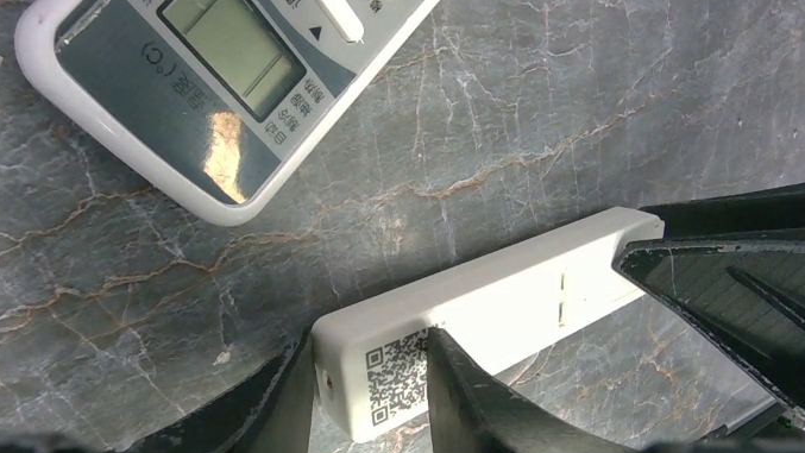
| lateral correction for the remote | Right |
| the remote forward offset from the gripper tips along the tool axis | 1.8 centimeters |
